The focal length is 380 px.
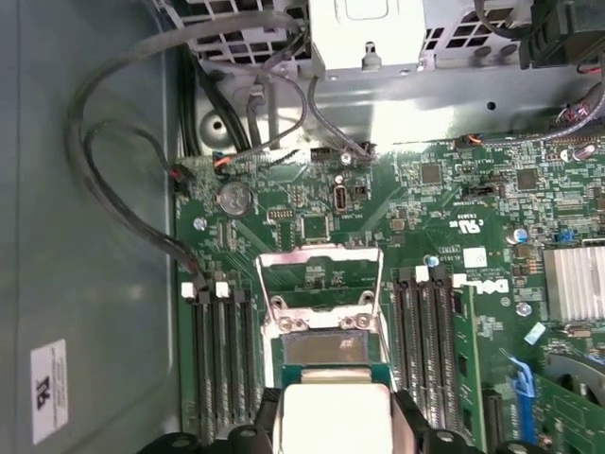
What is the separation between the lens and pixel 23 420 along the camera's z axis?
0.11 metres

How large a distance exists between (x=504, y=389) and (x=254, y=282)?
6.38 inches

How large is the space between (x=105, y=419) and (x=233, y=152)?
17.0 cm

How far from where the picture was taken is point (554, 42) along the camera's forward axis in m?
0.17

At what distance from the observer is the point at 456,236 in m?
0.23

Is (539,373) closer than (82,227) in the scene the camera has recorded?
No

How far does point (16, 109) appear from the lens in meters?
0.12

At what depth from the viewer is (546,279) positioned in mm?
221

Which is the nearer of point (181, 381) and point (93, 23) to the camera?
point (93, 23)

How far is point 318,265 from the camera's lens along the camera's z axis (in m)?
0.23

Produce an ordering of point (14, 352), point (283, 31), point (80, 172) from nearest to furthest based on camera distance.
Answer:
point (14, 352), point (80, 172), point (283, 31)

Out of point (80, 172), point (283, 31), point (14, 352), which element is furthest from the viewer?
point (283, 31)

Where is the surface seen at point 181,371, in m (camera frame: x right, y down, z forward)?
(-0.074, 0.086, 0.229)

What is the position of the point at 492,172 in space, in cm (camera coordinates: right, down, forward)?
(11.7, -3.6, 23.0)

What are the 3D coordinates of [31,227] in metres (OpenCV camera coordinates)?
(-0.089, -0.001, 0.121)

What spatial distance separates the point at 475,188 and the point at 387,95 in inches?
3.40

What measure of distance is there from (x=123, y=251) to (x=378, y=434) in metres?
0.14

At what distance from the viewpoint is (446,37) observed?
0.23 metres

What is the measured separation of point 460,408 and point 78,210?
0.22 metres

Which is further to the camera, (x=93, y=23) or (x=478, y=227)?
(x=478, y=227)

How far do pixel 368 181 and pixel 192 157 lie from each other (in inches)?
4.46

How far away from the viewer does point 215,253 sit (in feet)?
0.77

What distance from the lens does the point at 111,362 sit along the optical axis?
0.531 feet
